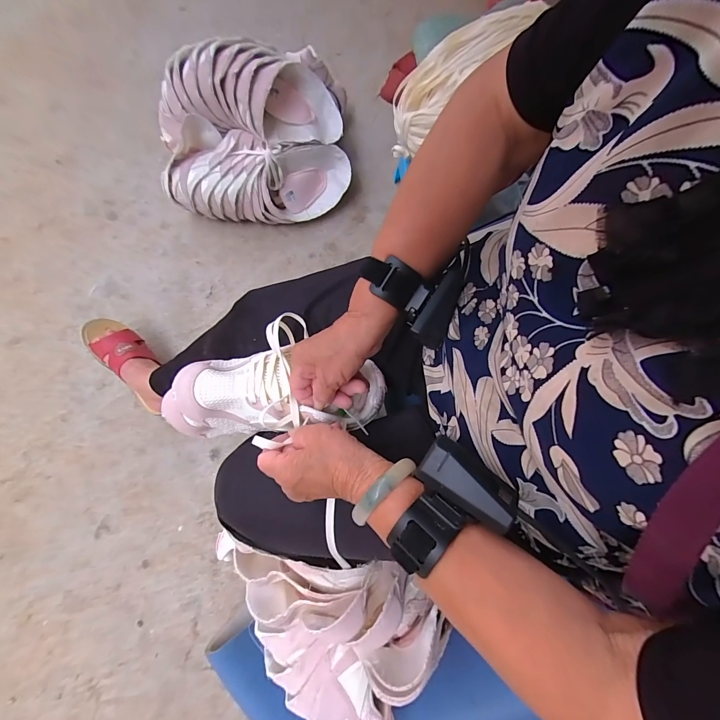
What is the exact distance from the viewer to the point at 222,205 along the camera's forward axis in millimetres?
789

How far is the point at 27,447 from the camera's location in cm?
71.8

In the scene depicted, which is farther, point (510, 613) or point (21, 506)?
point (21, 506)

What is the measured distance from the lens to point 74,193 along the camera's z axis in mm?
927

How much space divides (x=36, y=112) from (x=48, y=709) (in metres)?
1.415

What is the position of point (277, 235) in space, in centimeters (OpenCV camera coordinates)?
(-21.3, -32.0, 87.7)

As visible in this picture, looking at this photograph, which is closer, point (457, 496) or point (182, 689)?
point (457, 496)

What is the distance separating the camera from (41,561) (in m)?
0.650

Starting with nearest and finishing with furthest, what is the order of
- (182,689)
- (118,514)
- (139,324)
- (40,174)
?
(182,689) → (118,514) → (139,324) → (40,174)

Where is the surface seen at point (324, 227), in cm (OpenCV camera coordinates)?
(-9.2, -34.7, 89.3)

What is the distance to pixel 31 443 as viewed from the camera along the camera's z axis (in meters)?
0.721

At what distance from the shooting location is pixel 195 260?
855 millimetres

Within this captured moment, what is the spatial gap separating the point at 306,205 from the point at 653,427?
0.876 meters

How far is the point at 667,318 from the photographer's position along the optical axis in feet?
0.526

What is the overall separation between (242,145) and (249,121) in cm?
5.5

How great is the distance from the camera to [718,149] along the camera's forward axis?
0.494ft

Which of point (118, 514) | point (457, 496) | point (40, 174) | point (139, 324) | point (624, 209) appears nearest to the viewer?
point (624, 209)

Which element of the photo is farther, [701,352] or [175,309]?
[175,309]

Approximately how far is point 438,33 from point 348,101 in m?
0.418

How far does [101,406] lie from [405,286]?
2.503 ft

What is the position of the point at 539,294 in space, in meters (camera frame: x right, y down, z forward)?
(0.119, -0.043, 0.227)

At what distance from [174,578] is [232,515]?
44.7cm

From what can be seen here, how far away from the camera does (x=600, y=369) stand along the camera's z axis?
0.594ft
